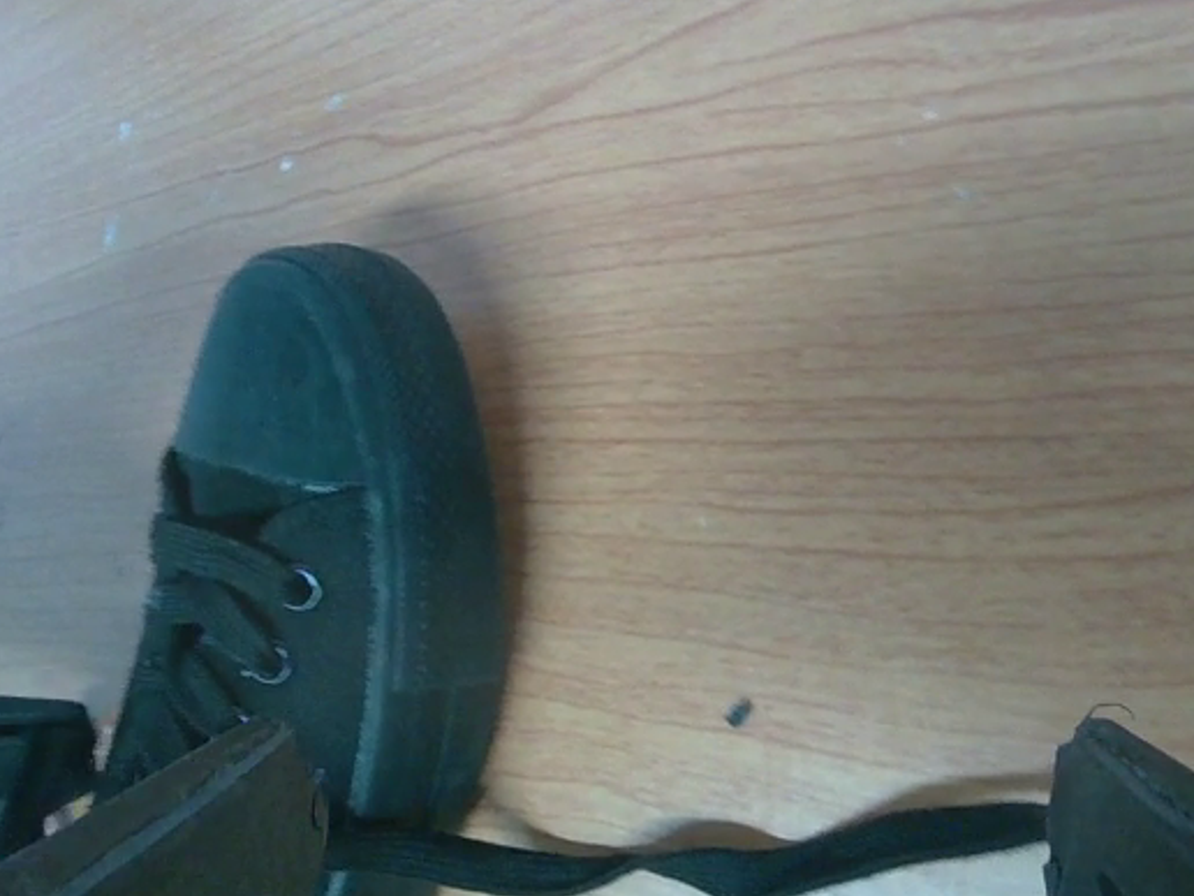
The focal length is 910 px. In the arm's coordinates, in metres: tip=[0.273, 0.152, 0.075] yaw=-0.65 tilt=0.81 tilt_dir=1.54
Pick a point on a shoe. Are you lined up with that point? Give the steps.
Shoe: at (325, 598)
Where the gripper would land if lowered vertically: (890, 711)
Gap right in the picture ≈ -0.100 m
Gap up in the picture ≈ 0.018 m
Picture right, in the arm's axes = (cos(yaw), sin(yaw)) = (cos(-0.65), sin(-0.65)) = (0.796, -0.605)
Picture up, in the arm's axes = (-sin(yaw), cos(yaw)) = (0.605, 0.796)
Move = gap right × picture right + gap up × picture up = -0.100 × (0.796, -0.605) + 0.018 × (0.605, 0.796) = (-0.069, 0.075) m
New position = tip + move = (0.273, 0.152) + (-0.069, 0.075) = (0.204, 0.227) m
Length of the move = √((-0.069)² + 0.075²) = 0.102 m
Lined up (within 0.02 m)? 0.102 ≥ 0.02, so no
